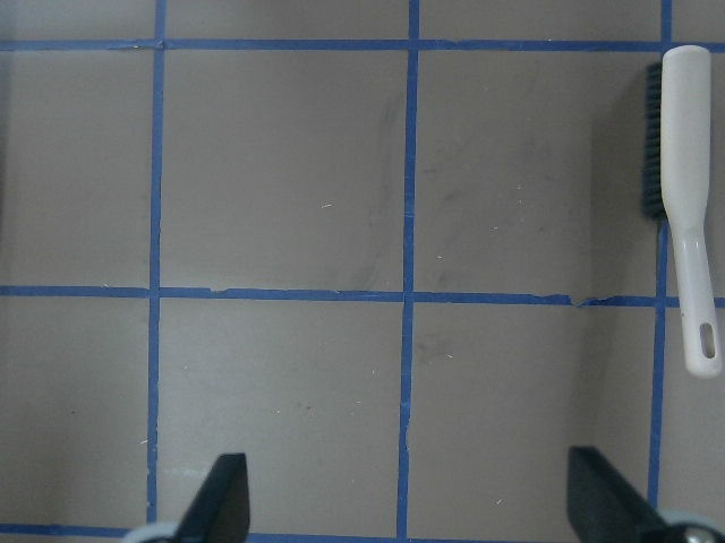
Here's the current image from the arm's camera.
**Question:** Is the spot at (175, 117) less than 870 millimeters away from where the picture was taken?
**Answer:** Yep

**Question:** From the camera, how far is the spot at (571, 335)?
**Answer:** ~492 millimeters

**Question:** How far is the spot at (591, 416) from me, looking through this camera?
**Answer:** ~494 millimeters

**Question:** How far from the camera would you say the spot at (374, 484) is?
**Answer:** ~502 millimeters

